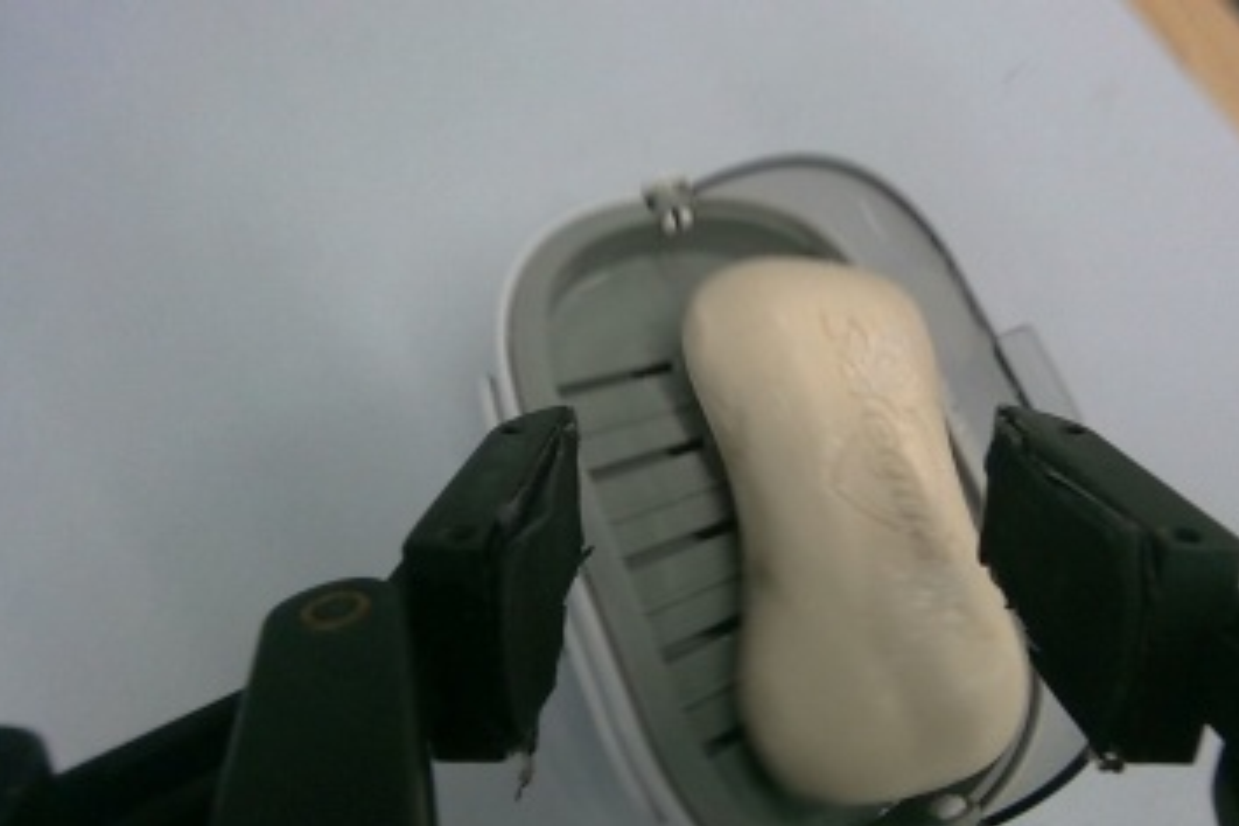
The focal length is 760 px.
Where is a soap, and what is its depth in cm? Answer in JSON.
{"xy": [883, 670], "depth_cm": 13.3}
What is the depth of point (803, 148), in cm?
21.2
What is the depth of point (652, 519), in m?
0.143
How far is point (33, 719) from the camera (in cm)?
15.1
